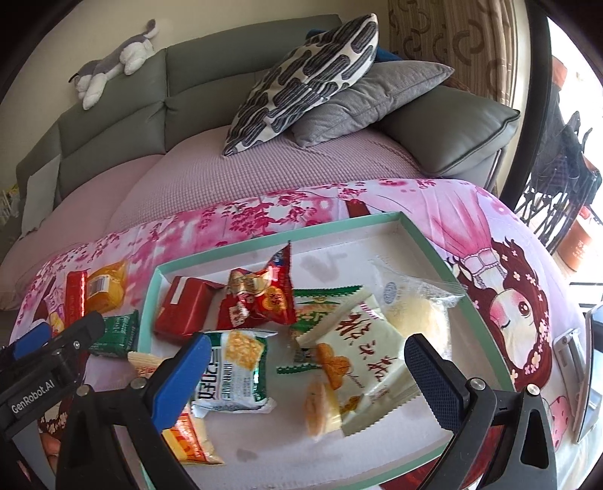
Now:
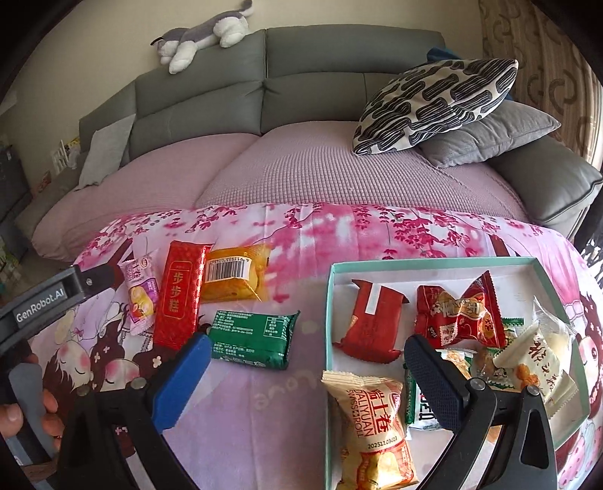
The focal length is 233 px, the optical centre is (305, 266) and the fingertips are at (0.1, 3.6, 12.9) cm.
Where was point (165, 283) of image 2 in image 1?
[66, 305]
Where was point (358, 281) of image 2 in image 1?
[178, 277]
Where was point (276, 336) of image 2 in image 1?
[118, 331]
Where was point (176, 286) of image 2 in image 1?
[71, 306]
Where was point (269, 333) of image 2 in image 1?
[115, 329]
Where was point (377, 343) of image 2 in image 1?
[175, 328]
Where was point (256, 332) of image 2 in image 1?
[109, 330]
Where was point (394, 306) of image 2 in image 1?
[194, 294]
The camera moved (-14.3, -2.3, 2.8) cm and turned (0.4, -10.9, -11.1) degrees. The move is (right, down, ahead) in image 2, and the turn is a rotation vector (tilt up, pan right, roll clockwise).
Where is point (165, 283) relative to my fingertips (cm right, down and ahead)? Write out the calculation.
Same point in image 1: (66, 305)
Lens distortion: too large to triangulate
Depth by eye ~ 21.4 cm
Right of the camera ~ -14.9 cm
Down from the camera ~ 1.8 cm
Offset = (right, down, depth) - fingertips = (-14.9, 1.8, 21.4) - (0.1, 3.6, 12.9) = (-15.0, -1.8, 8.5) cm
Would closing now pinch that exact spot? no
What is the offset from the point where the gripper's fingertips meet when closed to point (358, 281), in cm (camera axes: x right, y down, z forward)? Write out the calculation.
Same point in image 1: (178, 277)
Lens distortion: too large to triangulate
Depth by eye ~ 21.5 cm
Right of the camera = (x - centre x) * depth / focal length = (358 - 305) * 21.5 / 233 = 4.9 cm
Down from the camera = (y - centre y) * depth / focal length = (281 - 266) * 21.5 / 233 = 1.4 cm
Offset = (right, down, depth) - fingertips = (4.9, 1.4, 21.5) - (0.1, 3.6, 12.9) = (4.8, -2.2, 8.6) cm
Would closing now pinch that exact spot? no
